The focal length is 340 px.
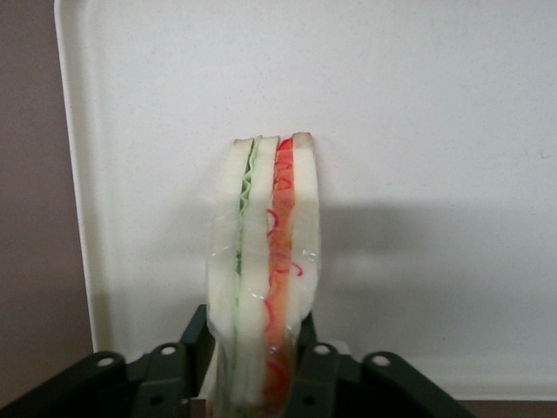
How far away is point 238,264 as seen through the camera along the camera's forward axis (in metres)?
0.14

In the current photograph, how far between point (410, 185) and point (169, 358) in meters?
0.16

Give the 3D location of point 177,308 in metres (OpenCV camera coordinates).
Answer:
(-0.069, 0.063, 0.223)

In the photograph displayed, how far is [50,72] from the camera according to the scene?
19.9 cm

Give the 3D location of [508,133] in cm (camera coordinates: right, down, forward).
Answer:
(13.6, -4.8, 20.0)

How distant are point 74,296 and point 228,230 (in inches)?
5.65

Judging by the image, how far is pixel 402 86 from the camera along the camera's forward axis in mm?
196

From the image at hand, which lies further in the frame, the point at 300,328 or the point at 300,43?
the point at 300,43

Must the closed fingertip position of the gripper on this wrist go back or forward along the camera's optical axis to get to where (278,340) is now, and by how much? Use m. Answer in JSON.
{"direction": "back", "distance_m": 0.030}

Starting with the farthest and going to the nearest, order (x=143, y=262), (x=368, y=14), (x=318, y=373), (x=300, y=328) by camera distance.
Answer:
(x=143, y=262)
(x=368, y=14)
(x=300, y=328)
(x=318, y=373)

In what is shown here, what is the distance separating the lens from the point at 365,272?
216 millimetres

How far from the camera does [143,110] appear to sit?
0.20m

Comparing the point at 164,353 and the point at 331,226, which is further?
the point at 331,226

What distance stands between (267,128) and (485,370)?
8.54 inches

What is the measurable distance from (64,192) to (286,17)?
17.1 cm

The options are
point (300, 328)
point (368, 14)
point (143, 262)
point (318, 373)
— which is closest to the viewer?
point (318, 373)

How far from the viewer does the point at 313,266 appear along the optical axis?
5.74 inches

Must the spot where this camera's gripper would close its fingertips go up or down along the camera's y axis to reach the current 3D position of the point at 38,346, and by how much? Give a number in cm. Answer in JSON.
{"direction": "down", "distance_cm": 3.9}

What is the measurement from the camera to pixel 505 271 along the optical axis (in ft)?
0.71

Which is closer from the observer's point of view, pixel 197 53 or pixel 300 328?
pixel 300 328

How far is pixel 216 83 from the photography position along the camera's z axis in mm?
197

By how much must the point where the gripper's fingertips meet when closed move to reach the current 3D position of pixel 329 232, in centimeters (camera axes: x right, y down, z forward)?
(4.3, -4.0, 4.8)

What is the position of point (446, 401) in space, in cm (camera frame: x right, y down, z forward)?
(4.5, 5.1, 9.0)

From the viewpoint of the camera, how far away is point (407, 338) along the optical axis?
22.4 cm

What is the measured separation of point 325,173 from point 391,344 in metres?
0.12

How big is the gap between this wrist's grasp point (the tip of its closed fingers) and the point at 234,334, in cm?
3.0

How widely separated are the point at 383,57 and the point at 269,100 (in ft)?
0.23
